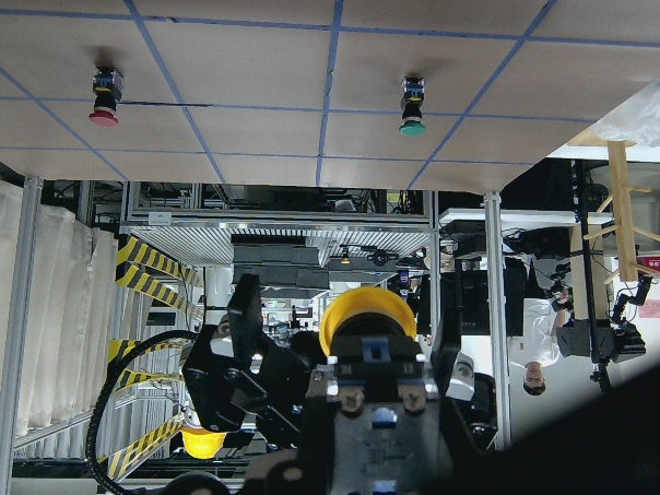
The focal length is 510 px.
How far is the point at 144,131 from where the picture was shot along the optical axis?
3.192 ft

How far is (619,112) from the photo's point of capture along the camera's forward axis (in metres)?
0.868

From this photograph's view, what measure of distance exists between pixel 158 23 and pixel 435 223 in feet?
5.061

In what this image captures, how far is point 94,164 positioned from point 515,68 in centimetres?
93.5

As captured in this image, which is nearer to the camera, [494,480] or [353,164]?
[494,480]

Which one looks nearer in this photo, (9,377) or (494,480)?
(494,480)

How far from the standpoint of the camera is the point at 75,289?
3.093 meters

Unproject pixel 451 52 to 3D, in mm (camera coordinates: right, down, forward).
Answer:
(163, -260, 674)

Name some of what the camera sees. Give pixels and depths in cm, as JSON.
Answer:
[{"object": "button", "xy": [412, 127], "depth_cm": 74.0}]

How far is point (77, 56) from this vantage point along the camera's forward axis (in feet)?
2.302

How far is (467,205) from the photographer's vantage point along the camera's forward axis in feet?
6.709

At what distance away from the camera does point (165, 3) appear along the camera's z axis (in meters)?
0.583

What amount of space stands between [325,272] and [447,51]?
1.547m

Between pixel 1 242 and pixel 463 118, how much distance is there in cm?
219.5

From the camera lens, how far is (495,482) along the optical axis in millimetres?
127

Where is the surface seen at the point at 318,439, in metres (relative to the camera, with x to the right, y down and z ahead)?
(-0.003, 0.050, 0.132)

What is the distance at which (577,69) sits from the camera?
71.0cm
